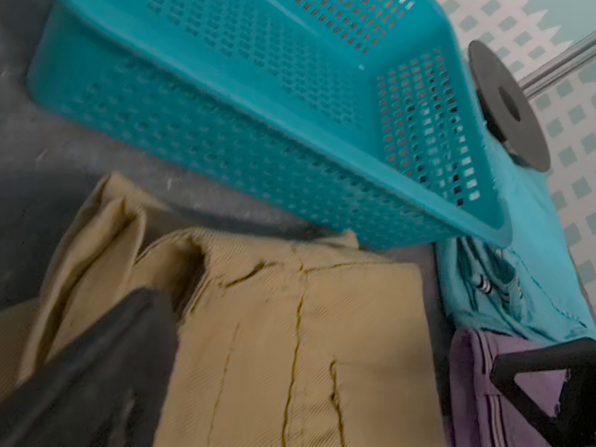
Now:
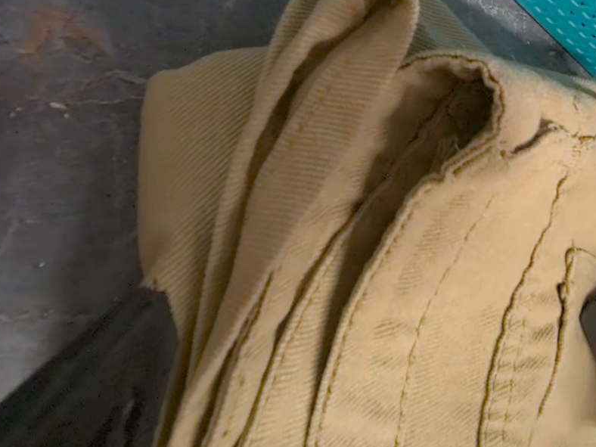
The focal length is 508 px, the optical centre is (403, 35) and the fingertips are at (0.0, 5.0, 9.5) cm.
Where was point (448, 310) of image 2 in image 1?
[228, 442]
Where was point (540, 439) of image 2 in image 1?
out of view
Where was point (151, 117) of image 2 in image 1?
out of view
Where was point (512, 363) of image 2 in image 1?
out of view
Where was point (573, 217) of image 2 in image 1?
[324, 334]
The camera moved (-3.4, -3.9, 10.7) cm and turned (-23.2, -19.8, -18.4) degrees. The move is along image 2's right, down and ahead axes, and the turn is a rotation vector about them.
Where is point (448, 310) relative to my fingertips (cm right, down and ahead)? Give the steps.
Same point in image 1: (228, 442)
Lens distortion: small
Without the rotation = (228, 442) rotated by (23.2, 19.8, 18.4) degrees = (361, 131)
Disparity in y = 131 - 310 = -179 px
Pixels from centre = 131 - 35 = 96 px
Depth = (focal length × move down - pixels from centre × move ahead) / disparity = (508 × (-3.9) - 96 × 10.7) / (-179) = (-1981.2 - 1027.2) / (-179) = -3008.4 / (-179) = 16.8 cm
Right of the camera ≈ 1.5 cm
Down from the camera ≈ 8.5 cm
From the fingertips = (right, down, depth) - fingertips = (1.5, 8.5, 16.8) - (0.0, 5.0, 9.5) = (1.5, 3.5, 7.3) cm
Would the fingertips close on that exact spot? no
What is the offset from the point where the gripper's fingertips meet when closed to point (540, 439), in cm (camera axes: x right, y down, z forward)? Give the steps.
Same point in image 1: out of view, so can't triangulate
Depth ≈ 21.2 cm
Right of the camera ≈ 5.7 cm
Down from the camera ≈ 15.8 cm
From the fingertips = (right, down, depth) - fingertips = (5.7, 15.8, 21.2) - (0.0, 5.0, 9.5) = (5.7, 10.8, 11.7) cm
Would the fingertips close on that exact spot? no
